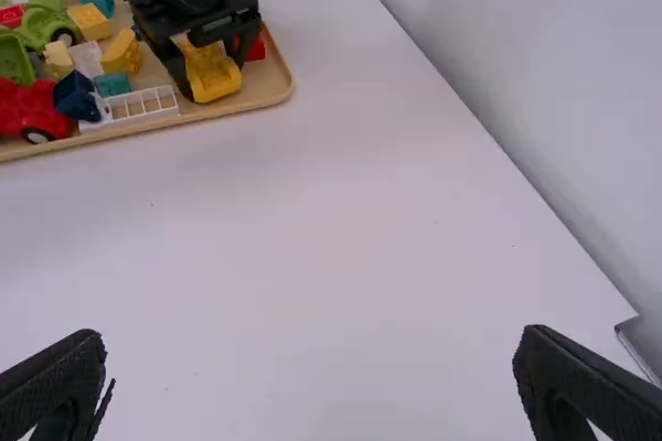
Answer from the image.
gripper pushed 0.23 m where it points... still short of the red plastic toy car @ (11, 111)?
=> yes
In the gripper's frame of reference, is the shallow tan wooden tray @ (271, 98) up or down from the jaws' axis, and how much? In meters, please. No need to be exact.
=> down: 0.04 m
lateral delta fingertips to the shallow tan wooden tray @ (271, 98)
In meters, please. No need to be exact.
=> left: 0.04 m
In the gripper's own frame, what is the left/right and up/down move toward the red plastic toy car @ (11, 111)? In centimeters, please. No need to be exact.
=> left: 28 cm and down: 3 cm
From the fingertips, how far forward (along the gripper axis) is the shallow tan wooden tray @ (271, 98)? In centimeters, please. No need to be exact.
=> ~39 cm
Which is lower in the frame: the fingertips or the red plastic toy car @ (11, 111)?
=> the fingertips
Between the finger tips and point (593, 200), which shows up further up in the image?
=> point (593, 200)
